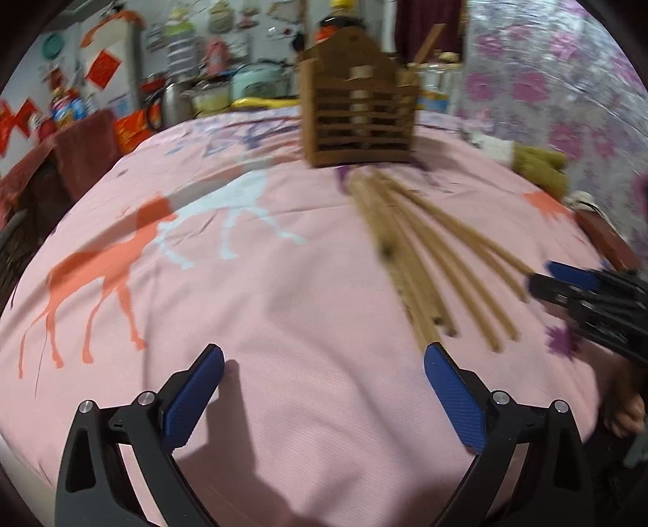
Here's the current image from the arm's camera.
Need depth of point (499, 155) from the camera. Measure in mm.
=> About 324mm
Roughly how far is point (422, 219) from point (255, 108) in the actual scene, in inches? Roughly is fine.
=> About 30in
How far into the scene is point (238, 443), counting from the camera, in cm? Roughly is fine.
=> About 9cm
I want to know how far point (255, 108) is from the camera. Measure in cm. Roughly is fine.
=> About 67cm
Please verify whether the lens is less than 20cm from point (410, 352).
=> Yes
